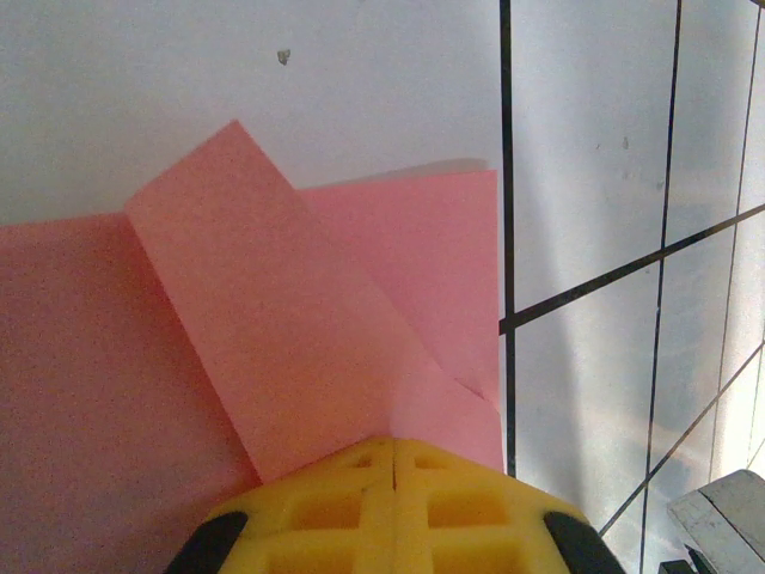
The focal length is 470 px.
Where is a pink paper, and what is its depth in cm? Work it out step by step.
Position in the image: (317, 367)
Opposite edges: (227, 412), (373, 281)
Size in the image = sqrt((373 - 227)**2 + (412 - 281)**2) = 196 px
Actual size ~ 3.2 cm
Distance from the camera = focal length * actual size / size in the image = 470 * 3.2 / 196 = 7.7 cm
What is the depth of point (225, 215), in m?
0.065
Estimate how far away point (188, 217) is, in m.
0.062
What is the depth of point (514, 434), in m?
0.127
